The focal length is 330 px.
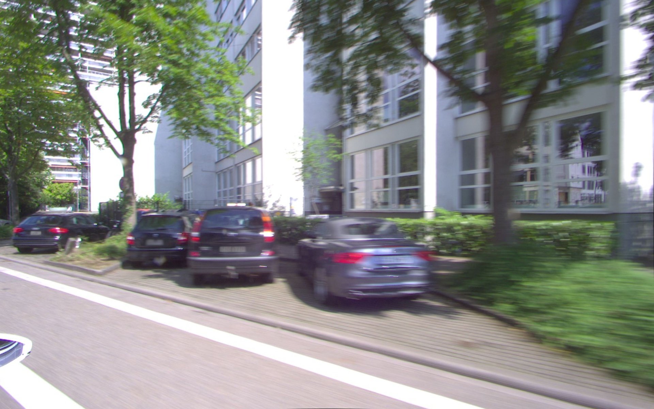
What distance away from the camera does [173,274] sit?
8.07 metres

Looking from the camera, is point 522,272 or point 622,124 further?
point 622,124

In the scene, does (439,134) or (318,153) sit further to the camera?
(318,153)

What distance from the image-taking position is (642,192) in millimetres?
9767

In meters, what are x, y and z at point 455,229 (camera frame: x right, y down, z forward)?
(3.96, 0.55, 10.32)

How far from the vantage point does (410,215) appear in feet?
45.0

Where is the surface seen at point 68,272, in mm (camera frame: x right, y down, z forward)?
(-6334, 1441, 8187)

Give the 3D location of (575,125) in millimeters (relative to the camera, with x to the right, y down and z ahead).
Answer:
(8822, -2894, 11899)

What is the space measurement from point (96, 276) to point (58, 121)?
15803mm

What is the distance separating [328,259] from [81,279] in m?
6.13

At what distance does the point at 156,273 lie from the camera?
8065mm

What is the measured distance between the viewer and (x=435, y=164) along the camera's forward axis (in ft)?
43.4

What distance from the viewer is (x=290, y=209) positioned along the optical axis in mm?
14670

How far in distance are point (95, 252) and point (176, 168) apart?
2359 cm

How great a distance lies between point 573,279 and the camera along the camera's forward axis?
4.33 metres

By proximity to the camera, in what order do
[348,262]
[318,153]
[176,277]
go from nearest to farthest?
[348,262], [176,277], [318,153]

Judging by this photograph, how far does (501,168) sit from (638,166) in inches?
272

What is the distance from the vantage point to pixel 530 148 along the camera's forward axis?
16.2m

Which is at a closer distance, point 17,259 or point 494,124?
point 494,124

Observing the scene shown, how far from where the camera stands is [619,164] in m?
9.20

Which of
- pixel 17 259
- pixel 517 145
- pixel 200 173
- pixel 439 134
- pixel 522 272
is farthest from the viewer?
pixel 200 173

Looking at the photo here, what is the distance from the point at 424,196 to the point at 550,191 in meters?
4.10

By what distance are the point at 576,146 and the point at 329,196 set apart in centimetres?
1218
